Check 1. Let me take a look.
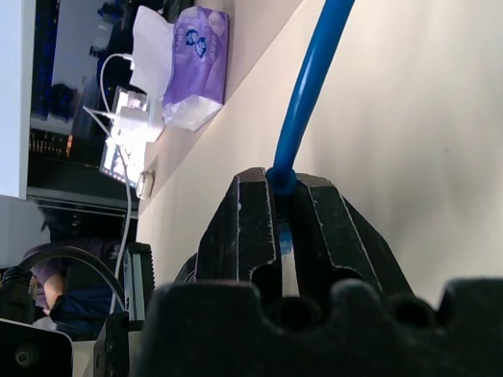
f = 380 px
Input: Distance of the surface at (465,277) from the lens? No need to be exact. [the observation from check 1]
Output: 139 millimetres
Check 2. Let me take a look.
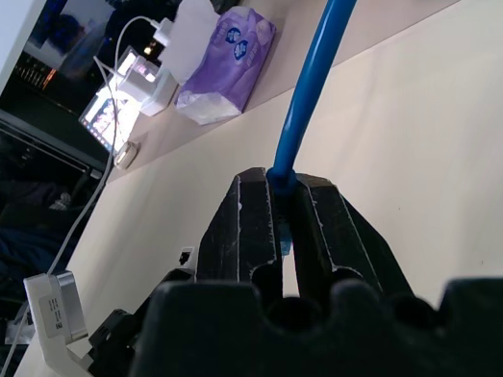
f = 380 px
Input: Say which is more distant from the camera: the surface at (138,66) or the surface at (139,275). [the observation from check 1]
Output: the surface at (138,66)
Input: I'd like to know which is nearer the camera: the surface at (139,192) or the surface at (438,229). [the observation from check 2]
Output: the surface at (438,229)
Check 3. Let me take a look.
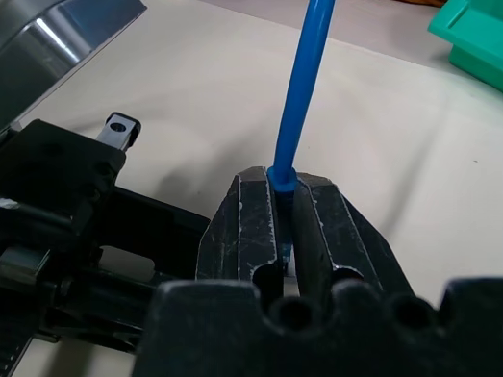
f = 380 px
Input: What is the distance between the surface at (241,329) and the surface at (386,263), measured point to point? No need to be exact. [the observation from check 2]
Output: 32 millimetres
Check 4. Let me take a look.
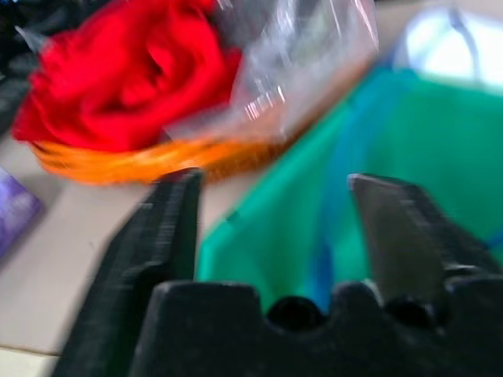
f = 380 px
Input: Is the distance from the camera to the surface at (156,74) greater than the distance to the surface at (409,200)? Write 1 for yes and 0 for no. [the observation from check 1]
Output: 1
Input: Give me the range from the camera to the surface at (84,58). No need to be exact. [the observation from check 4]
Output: 259 millimetres
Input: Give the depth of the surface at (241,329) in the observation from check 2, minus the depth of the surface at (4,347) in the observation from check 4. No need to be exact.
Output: -206 millimetres
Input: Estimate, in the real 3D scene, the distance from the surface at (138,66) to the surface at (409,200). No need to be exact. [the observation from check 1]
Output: 352 millimetres
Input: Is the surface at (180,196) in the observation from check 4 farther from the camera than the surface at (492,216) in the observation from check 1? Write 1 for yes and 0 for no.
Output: 0
